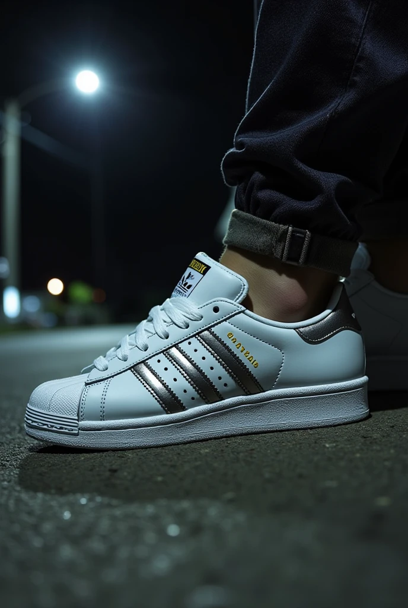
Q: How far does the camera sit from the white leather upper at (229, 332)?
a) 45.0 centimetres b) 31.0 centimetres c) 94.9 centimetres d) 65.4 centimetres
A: d
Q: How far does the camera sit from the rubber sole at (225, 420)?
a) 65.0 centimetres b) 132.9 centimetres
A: a
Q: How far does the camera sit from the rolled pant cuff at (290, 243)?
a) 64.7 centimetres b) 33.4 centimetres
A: a
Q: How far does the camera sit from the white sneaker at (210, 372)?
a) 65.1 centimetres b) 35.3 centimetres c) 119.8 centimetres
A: a
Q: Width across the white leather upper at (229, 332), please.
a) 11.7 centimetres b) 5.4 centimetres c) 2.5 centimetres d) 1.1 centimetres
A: a
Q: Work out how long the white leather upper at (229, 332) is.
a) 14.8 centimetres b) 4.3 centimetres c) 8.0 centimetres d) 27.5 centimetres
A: d
